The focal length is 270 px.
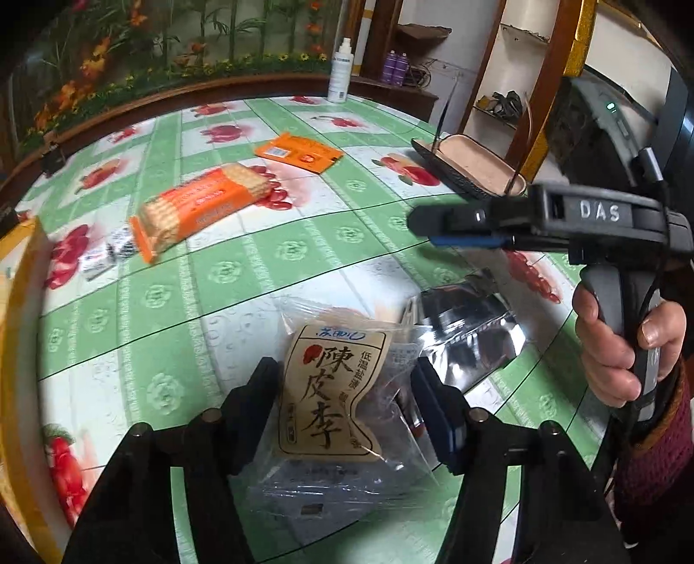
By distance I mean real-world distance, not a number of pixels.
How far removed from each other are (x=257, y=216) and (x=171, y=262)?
8.0 centimetres

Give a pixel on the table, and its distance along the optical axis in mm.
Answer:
(304, 269), 179 mm

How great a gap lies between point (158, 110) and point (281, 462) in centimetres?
131.5

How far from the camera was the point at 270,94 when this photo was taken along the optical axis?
98.8 centimetres

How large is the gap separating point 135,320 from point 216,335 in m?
0.061

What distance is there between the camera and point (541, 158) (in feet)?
2.839

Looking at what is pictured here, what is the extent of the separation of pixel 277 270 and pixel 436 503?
0.170 m

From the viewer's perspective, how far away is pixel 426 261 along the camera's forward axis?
205mm

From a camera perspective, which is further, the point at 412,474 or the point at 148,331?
the point at 148,331

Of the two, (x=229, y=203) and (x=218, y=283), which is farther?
(x=229, y=203)

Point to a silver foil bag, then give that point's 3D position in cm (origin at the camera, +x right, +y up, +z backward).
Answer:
[464,330], at (6.7, -2.1, -13.8)

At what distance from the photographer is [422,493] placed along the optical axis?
0.101 meters

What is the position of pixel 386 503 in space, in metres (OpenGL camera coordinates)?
(0.020, -0.100, -0.096)

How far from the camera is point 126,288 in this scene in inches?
5.64

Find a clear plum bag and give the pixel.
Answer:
(334,391)

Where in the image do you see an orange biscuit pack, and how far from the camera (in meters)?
(204, 208), 0.176 meters

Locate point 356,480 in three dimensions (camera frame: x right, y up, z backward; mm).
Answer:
(5, -83, -96)

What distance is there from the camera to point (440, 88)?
1.244 m

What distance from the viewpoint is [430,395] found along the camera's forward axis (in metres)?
0.088

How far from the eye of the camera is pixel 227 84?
0.831m

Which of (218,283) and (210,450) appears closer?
(210,450)

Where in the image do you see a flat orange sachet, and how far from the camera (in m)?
[299,153], 0.277 m

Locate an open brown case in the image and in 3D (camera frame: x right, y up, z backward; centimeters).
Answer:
(473, 167), at (19.0, 18.4, -33.1)
